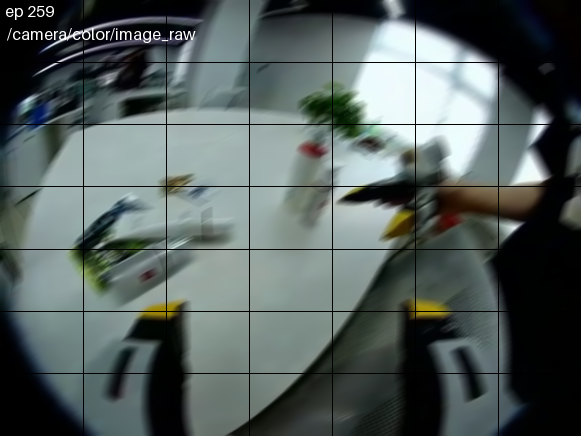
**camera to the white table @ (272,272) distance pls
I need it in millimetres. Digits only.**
251

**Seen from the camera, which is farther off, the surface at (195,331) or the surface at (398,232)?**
surface at (398,232)

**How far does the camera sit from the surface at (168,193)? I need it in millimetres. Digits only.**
301

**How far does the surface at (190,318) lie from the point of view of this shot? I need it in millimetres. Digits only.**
165

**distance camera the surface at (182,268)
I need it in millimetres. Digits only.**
208

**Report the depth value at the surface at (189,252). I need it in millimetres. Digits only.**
219

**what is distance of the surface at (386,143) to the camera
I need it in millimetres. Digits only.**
1559

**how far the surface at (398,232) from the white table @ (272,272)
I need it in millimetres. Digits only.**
174

